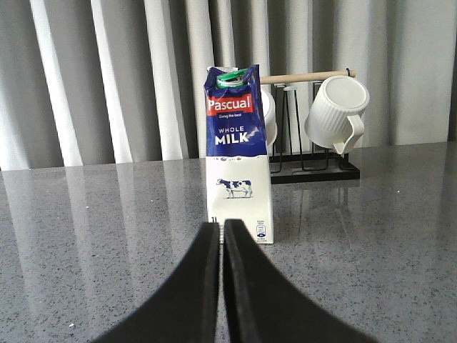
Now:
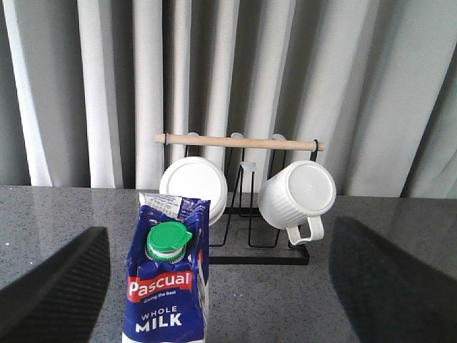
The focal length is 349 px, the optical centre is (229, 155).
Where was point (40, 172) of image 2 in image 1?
[123, 150]
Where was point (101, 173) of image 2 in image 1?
[170, 146]
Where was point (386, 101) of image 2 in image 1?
[410, 47]
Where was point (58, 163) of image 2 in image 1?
[136, 141]
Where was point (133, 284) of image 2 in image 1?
[210, 100]
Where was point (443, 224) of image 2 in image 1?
out of view
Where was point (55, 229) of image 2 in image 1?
[139, 179]
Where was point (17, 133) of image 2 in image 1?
[103, 123]
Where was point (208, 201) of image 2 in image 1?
[258, 67]
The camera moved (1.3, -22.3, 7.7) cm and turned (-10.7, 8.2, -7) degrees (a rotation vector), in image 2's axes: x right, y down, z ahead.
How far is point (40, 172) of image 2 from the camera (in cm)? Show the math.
In image 1: (123, 150)
Lens distortion: small
Without the rotation = (123, 150) rotated by (10.7, -8.2, 7) degrees = (68, 64)
Parallax in y = 64 - 172 = -108 px
Pixels from centre = 64 - 155 = -91 px
Depth = (focal length * move down - pixels from centre * move ahead) / parallax = (349 * (-22.3) - (-91) * 7.7) / (-108) = (-7782.7 - (-700.7)) / (-108) = -7082 / (-108) = 65.6 cm
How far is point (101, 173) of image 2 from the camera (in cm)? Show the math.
In image 1: (170, 146)
Lens distortion: small
Without the rotation = (170, 146) rotated by (10.7, -8.2, 7) degrees = (121, 67)
Parallax in y = 67 - 173 = -106 px
Pixels from centre = 67 - 155 = -88 px
Depth = (focal length * move down - pixels from centre * move ahead) / parallax = (349 * (-22.3) - (-88) * 7.7) / (-106) = (-7782.7 - (-677.6)) / (-106) = -7105.1 / (-106) = 67.0 cm
